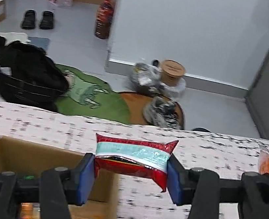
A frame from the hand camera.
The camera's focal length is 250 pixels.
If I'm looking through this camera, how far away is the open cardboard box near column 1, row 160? ~27.5 cm
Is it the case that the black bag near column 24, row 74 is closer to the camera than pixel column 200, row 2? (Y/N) Y
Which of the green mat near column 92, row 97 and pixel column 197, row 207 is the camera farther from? The green mat near column 92, row 97
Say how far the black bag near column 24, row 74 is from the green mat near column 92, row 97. ~37.8 cm
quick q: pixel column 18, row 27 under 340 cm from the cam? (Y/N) Y
